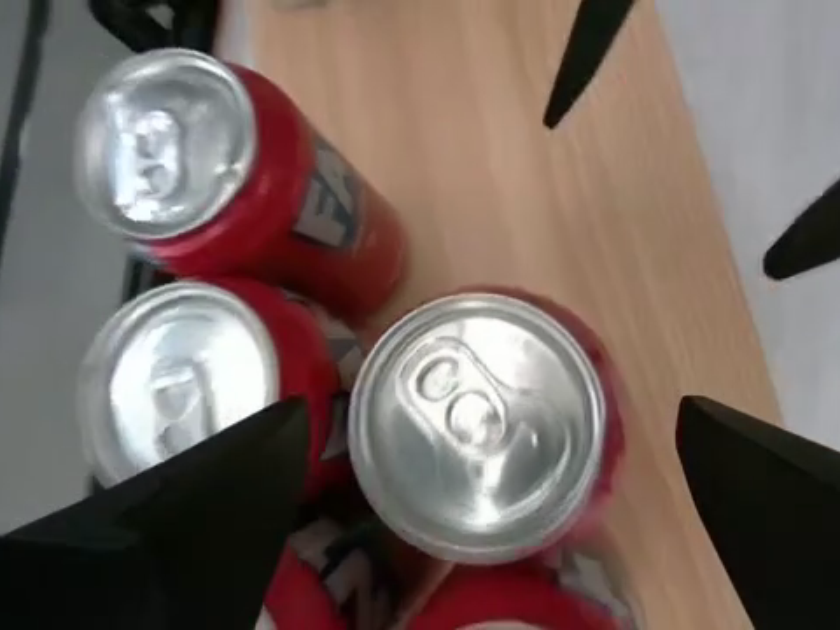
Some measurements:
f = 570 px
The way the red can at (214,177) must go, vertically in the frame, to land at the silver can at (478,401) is down.
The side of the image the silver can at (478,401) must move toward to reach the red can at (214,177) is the left.
